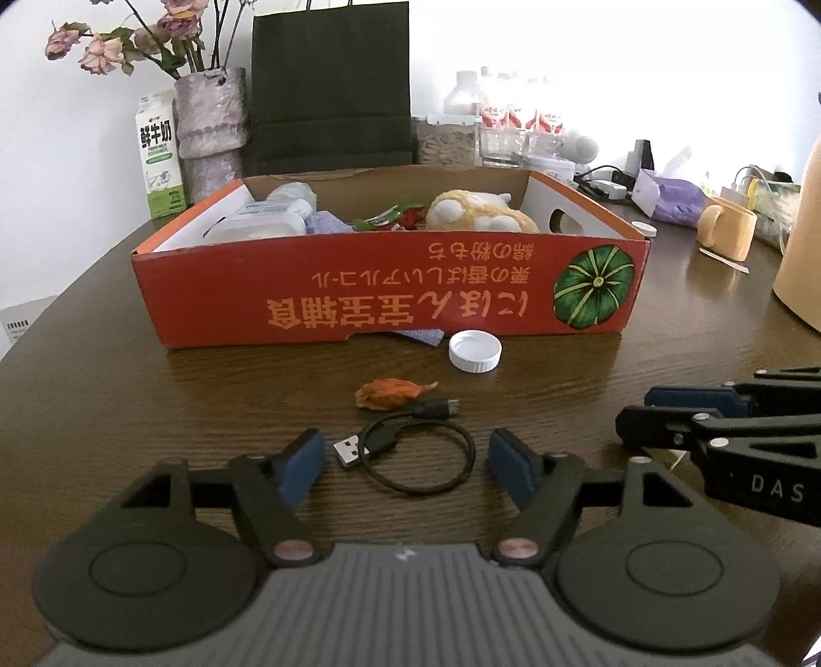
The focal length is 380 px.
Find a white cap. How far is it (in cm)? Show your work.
Position in the image: (475, 350)
Endpoints: (448, 351), (501, 351)
Apparent size = 501 - 448 = 53 px
True size ≈ 3.1 cm
Distance = focal length × true size / apparent size = 380 × 3.1 / 53 = 22.2 cm
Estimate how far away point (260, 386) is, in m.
0.207
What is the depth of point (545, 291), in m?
0.221
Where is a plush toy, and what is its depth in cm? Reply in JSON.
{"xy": [481, 214], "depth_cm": 30.1}
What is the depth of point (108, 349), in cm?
23.6
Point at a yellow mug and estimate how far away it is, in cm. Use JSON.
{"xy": [725, 232], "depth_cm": 40.1}
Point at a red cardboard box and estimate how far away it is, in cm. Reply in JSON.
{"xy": [389, 302], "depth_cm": 22.0}
